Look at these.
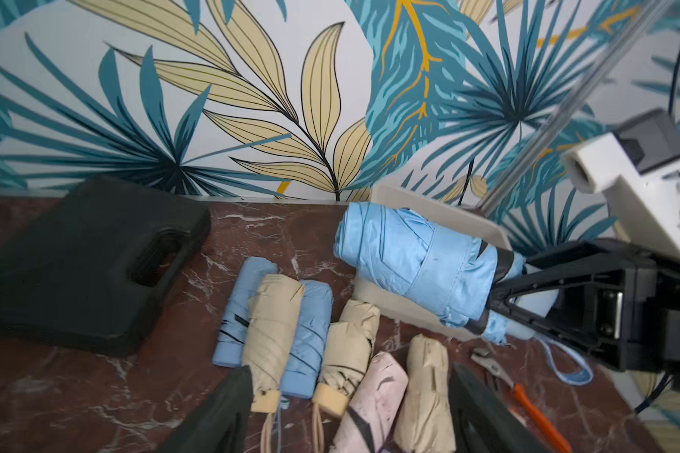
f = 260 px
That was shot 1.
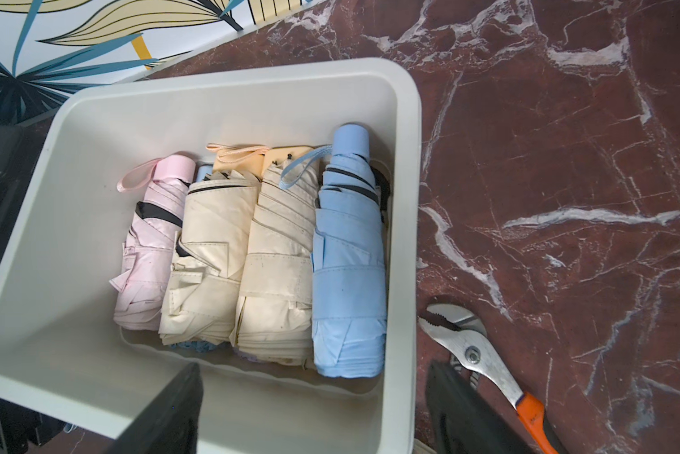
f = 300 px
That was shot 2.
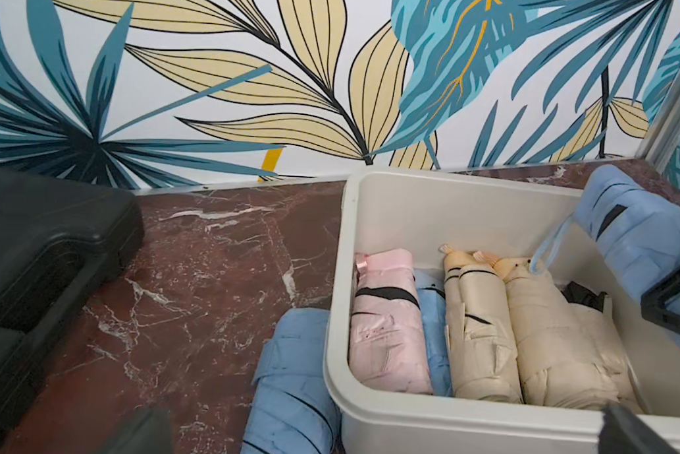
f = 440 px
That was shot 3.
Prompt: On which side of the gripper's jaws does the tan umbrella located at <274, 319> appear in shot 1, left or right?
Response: Left

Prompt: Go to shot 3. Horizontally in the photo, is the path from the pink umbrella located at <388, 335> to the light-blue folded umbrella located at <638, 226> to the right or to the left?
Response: Right

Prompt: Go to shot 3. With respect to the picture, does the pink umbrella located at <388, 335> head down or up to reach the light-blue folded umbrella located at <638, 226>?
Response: Up

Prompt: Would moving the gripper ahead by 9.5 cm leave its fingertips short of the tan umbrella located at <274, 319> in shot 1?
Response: Yes

